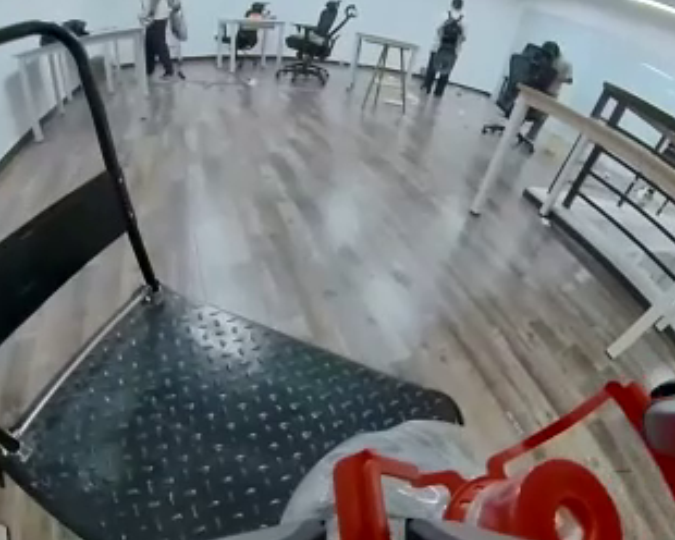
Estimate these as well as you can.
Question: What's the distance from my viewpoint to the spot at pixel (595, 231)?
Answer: 1.95 m.

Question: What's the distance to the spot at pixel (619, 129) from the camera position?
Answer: 1.70 m.

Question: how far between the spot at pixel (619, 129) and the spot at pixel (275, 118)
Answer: 2.49 m.

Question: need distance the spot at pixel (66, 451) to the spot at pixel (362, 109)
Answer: 3.64 m.

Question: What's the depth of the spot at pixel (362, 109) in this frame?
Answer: 3.42 m.

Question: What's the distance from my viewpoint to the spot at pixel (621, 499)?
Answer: 0.63 m.

